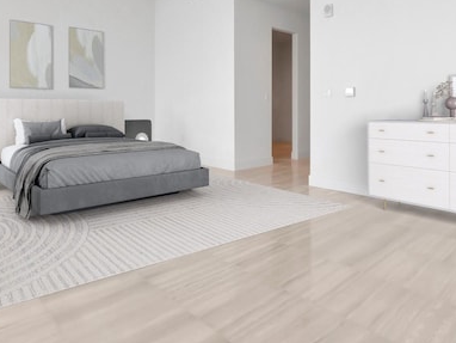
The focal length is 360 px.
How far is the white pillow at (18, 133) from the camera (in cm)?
466.4
